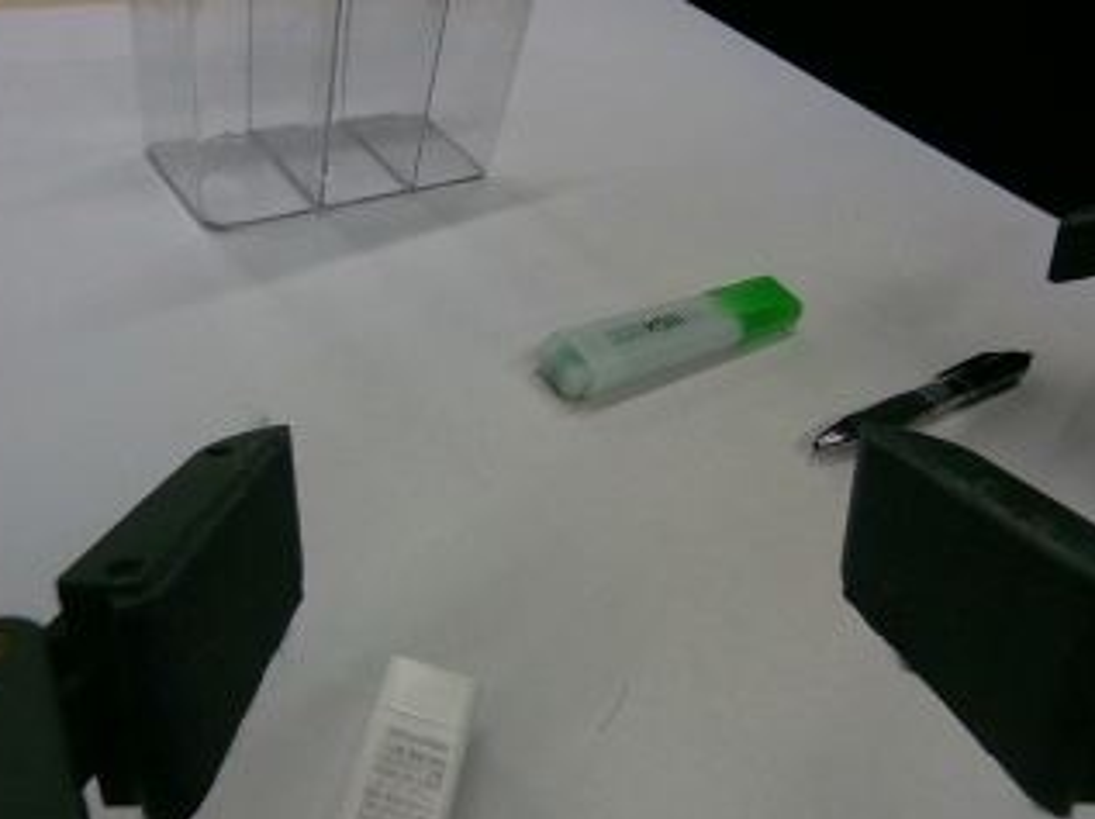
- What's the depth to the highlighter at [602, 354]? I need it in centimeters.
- Somewhere near 24.2 centimeters.
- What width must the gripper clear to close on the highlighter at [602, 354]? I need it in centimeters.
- Just about 2.3 centimeters.
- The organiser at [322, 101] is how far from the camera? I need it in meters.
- Maybe 0.246 meters.
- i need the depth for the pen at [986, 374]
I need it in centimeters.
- Roughly 30.4 centimeters.
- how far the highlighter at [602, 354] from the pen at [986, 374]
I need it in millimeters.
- Looks like 175 millimeters.
